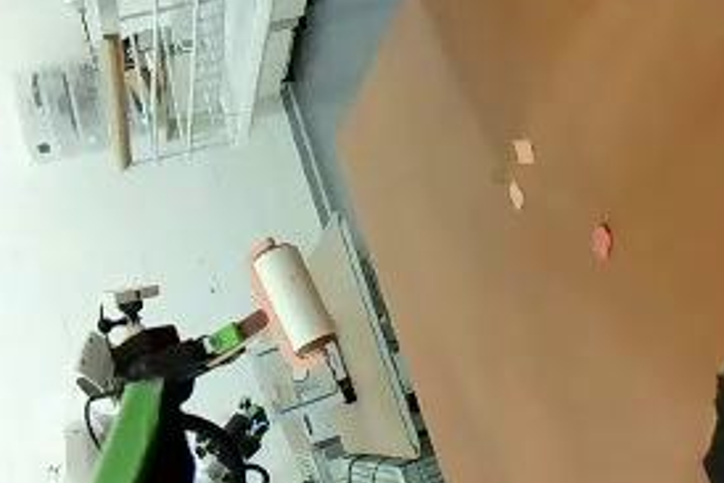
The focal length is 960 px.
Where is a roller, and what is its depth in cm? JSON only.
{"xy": [284, 289], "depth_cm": 94.2}
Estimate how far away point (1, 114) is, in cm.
483.1
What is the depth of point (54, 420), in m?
4.43
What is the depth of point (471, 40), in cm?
86.4
